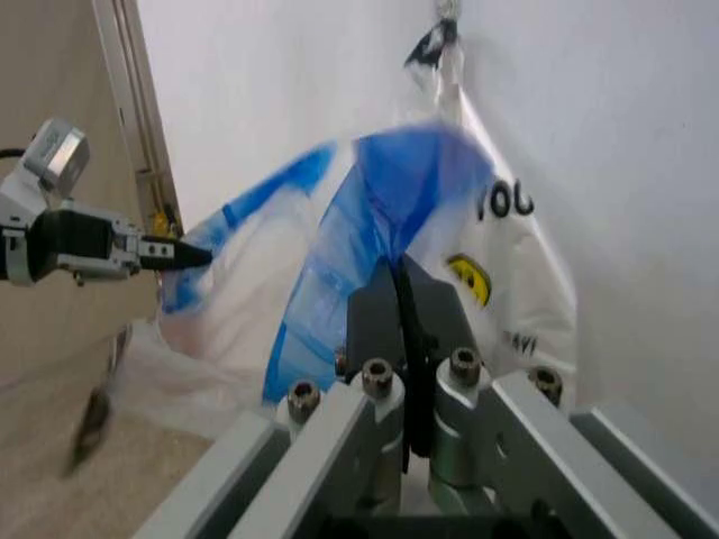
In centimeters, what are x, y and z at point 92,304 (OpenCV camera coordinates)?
(-137.7, 13.3, 189.0)

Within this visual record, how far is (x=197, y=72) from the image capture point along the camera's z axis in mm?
805

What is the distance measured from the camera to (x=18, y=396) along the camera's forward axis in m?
1.486

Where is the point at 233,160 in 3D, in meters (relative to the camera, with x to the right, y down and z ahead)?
(-0.269, -0.183, 0.798)

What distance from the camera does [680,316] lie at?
0.405 metres

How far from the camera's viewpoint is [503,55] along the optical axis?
454 millimetres

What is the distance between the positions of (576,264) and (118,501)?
41.23 inches

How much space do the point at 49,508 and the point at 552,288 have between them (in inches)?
46.25

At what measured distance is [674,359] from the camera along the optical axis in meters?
0.415

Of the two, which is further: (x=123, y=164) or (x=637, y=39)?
(x=123, y=164)

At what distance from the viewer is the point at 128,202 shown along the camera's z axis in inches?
79.92

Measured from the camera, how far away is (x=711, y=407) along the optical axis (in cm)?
40.5

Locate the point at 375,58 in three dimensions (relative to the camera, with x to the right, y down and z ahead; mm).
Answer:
(31, -243, 556)

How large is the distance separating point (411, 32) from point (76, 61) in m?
2.050

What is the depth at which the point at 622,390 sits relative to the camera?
45.0 centimetres

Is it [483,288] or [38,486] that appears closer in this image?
[483,288]

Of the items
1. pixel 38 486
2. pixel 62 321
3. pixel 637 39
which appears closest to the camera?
pixel 637 39

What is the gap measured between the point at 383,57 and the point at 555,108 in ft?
0.810

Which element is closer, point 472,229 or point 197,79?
point 472,229

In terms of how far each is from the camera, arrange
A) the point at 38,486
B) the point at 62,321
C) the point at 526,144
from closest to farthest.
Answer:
the point at 526,144 → the point at 38,486 → the point at 62,321

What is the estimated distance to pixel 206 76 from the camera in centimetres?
79.4

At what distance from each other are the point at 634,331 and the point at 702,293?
0.229ft

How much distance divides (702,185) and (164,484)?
1.101m
